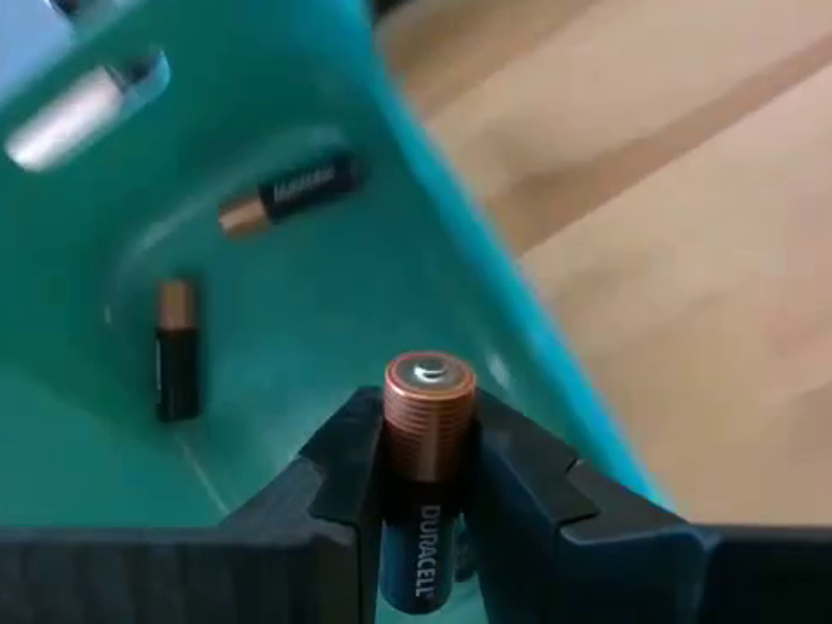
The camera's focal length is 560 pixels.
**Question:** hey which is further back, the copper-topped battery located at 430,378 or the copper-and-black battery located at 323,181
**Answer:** the copper-and-black battery

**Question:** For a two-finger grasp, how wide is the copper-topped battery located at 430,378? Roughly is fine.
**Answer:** about 13 mm

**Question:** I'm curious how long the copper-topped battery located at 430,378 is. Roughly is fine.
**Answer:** about 20 mm

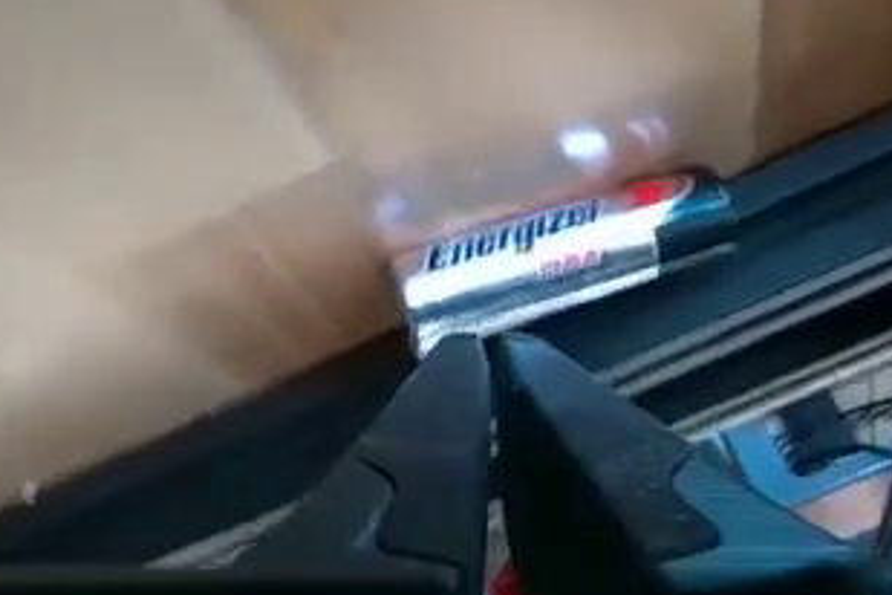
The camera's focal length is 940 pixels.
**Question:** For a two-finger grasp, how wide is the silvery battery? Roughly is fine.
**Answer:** about 14 mm

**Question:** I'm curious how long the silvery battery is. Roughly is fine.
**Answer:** about 48 mm

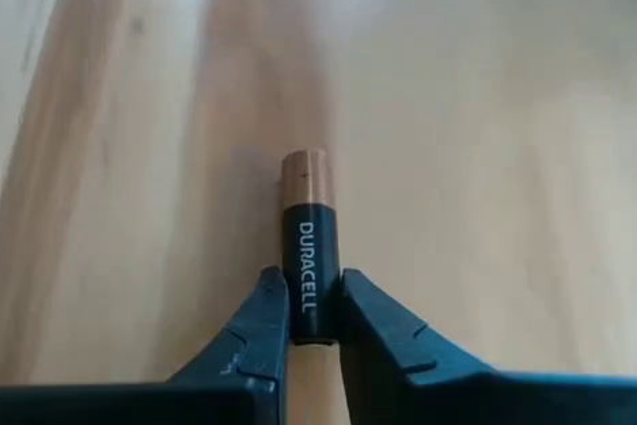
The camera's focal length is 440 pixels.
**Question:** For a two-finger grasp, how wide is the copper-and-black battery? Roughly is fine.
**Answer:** about 13 mm

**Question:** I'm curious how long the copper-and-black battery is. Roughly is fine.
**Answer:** about 46 mm

